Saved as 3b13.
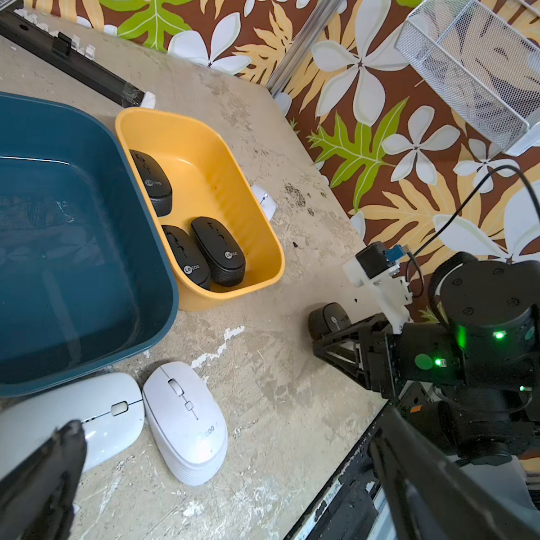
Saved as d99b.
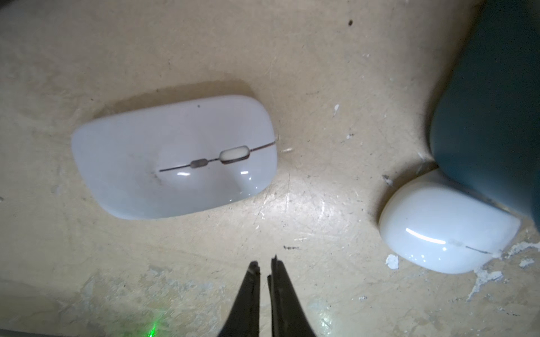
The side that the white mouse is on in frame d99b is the left.
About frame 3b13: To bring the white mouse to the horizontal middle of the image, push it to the right.
